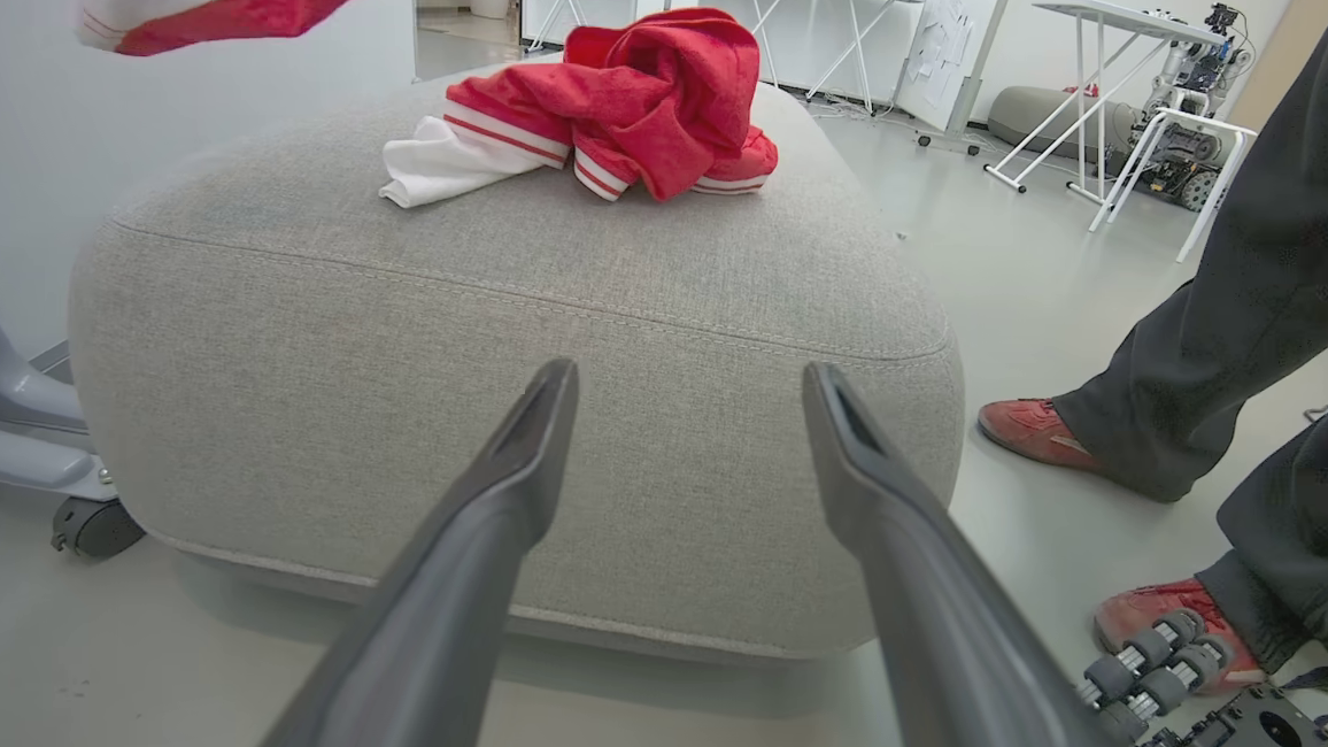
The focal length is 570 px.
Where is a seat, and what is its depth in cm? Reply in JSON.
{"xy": [512, 297], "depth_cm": 28.8}
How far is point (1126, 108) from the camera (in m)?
2.44
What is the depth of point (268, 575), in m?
0.38
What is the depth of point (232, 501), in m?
0.33
